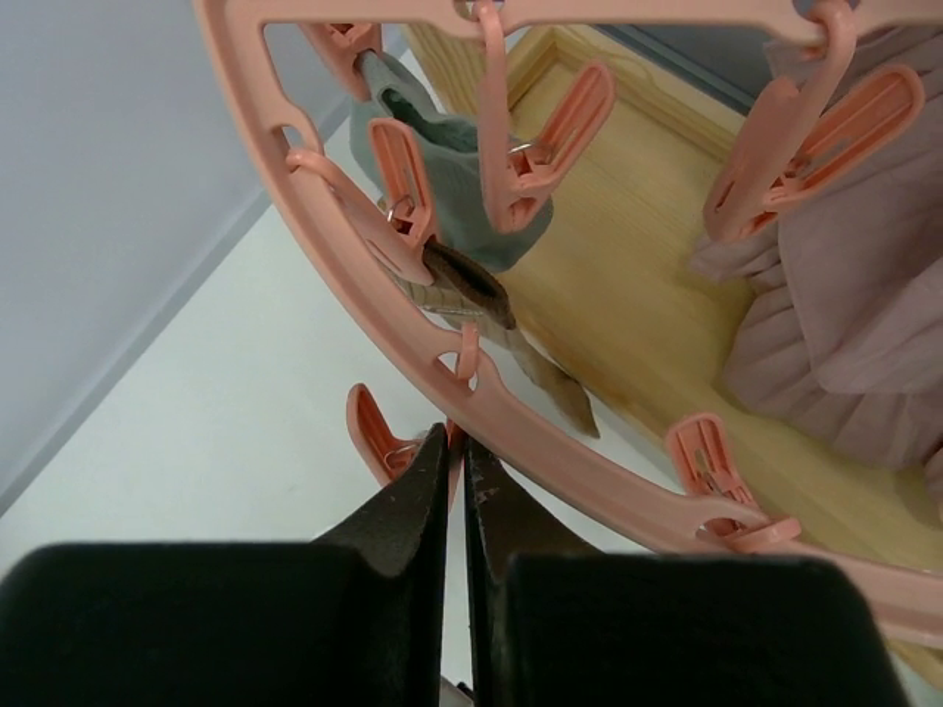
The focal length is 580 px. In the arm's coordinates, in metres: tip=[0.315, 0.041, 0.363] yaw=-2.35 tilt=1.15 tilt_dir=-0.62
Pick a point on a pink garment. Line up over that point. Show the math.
Pink garment: pixel (836, 354)
Spot straight below the gripper: (601, 484)
Error right in the image ≈ 0.143 m
Error up in the image ≈ 0.062 m
Image right, in the arm's axes = (cos(yaw), sin(yaw)) = (cos(-2.35), sin(-2.35)) = (-0.703, -0.711)
Image up, in the arm's axes = (-sin(yaw), cos(yaw)) = (0.711, -0.703)
Move = error right × image right + error up × image up = 0.143 × (-0.703, -0.711) + 0.062 × (0.711, -0.703) = (-0.056, -0.145) m
Target = tip + move = (0.315, 0.041) + (-0.056, -0.145) = (0.259, -0.104) m
Distance to move = √((-0.056)² + (-0.145)²) = 0.155 m
Lined up to begin with (within 0.02 m)? 0.155 ≥ 0.02, so no
